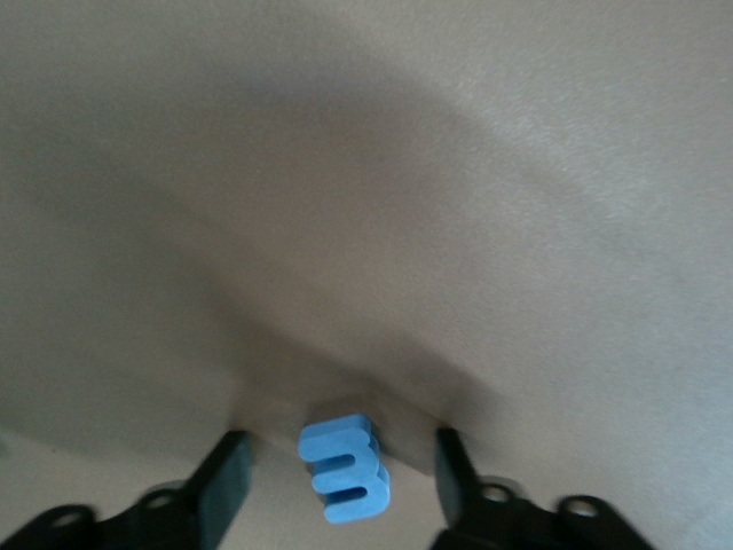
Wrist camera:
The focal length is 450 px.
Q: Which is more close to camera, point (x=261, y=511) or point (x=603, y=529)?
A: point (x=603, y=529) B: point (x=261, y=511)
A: A
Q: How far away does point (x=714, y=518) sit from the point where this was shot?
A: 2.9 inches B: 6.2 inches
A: B
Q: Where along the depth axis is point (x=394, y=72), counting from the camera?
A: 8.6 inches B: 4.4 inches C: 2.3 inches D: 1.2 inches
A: B
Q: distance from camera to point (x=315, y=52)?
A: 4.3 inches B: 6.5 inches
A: A
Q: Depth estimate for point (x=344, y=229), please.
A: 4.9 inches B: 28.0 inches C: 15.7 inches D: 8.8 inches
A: A
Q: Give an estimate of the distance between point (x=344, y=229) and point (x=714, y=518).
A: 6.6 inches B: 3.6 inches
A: A
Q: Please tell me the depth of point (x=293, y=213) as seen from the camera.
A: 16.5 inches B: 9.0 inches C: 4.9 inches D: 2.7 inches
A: C
